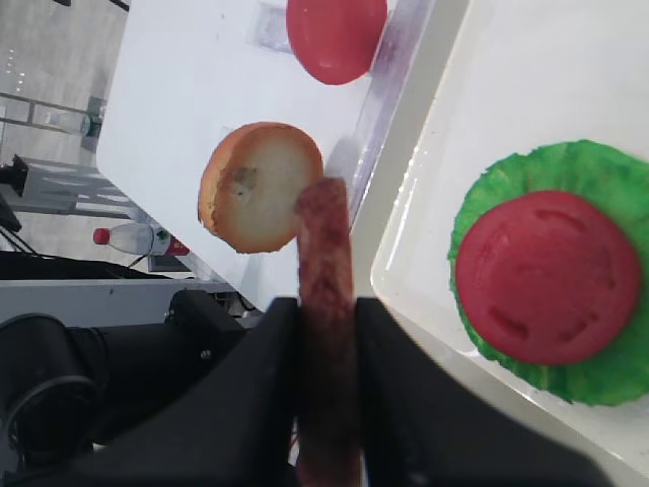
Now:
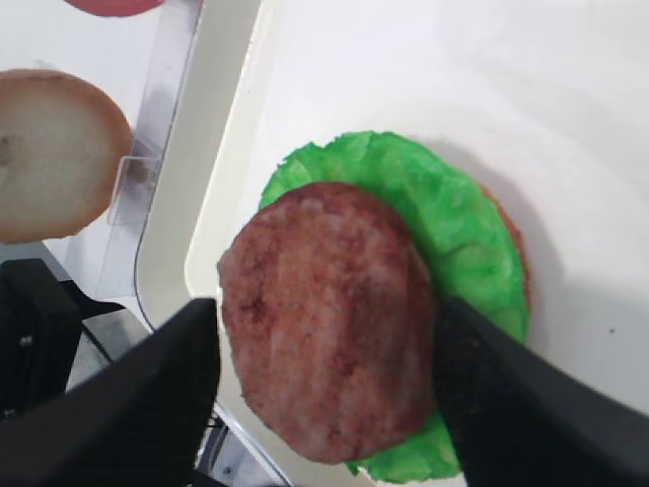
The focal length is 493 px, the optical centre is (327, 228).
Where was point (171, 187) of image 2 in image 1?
[369, 205]
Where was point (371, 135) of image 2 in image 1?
[567, 143]
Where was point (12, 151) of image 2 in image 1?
[256, 180]
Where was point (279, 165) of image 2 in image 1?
[482, 174]
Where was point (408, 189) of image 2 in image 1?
[599, 179]
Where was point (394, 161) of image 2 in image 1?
[587, 160]
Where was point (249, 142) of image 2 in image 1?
[434, 169]
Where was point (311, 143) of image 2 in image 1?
[515, 154]
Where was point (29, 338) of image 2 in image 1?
[208, 351]
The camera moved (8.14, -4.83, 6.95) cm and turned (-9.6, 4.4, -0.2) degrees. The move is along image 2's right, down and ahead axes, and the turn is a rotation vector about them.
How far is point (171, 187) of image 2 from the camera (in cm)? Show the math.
In image 1: (369, 205)
Lens distortion: small
With the camera's turn undone = (369, 205) rotated by (9.6, -4.4, 0.2) degrees = (332, 121)
Shift in x = 332 − 171 = 161 px
Pixels from centre = 332 − 327 = 5 px
Depth = (focal length × move right − pixels from centre × move ahead) ÷ shift = (493 × 8.14 − 5 × 6.95) ÷ 161 = (4013.02 − 34.75) ÷ 161 = 3978.27 ÷ 161 = 24.7 cm
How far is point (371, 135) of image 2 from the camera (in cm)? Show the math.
In image 1: (567, 143)
Lens distortion: small
With the camera's turn undone = (567, 143) rotated by (9.6, -4.4, 0.2) degrees = (531, 60)
Shift in x = 531 − 371 = 160 px
Pixels from centre = 531 − 327 = 204 px
Depth = (focal length × move right − pixels from centre × move ahead) ÷ shift = (493 × 8.14 − 204 × 6.95) ÷ 160 = (4013.02 − 1417.8) ÷ 160 = 2595.22 ÷ 160 = 16.2 cm
